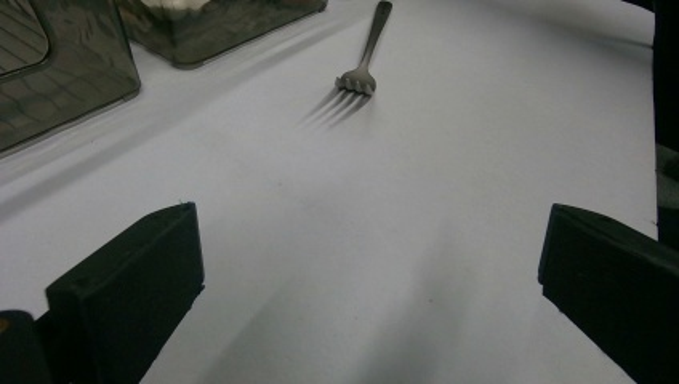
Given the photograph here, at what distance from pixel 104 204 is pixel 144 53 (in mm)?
116

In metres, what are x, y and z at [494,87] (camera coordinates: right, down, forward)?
(0.111, -0.075, 0.248)

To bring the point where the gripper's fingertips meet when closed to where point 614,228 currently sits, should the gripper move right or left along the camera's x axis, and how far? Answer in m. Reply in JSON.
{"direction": "right", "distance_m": 0.046}

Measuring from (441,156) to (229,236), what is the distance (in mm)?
119

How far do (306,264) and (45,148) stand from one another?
0.129 m

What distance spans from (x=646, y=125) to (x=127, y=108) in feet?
1.103

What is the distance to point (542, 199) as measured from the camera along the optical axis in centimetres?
18.2

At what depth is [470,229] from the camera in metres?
0.161

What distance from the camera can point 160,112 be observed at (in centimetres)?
18.0

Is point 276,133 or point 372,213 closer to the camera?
point 372,213

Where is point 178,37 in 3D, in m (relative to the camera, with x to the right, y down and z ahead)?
(-0.089, -0.086, 0.191)

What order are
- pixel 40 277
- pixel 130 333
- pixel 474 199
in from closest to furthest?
pixel 130 333 < pixel 40 277 < pixel 474 199

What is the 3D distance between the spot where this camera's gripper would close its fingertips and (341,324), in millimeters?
42

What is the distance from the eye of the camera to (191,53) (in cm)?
20.2

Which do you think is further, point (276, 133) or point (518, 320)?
point (276, 133)

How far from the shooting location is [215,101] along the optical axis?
0.192 m

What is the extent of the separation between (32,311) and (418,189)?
15.6cm

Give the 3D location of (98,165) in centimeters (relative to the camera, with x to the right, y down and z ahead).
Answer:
(-10.6, -1.2, 15.2)

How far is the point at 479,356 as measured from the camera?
4.89 inches

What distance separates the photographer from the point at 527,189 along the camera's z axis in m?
0.184

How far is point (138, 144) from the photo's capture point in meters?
0.164

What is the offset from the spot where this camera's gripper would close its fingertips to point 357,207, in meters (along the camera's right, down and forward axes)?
(-0.001, 0.000, 0.046)

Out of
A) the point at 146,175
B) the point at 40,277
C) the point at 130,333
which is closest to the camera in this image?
the point at 130,333

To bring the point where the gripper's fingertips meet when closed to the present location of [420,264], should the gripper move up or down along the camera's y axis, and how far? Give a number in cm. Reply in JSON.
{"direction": "down", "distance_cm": 2.3}

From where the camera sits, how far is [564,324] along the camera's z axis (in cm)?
13.7

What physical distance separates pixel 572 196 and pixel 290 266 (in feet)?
0.512

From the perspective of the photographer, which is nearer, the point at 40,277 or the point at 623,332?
the point at 623,332
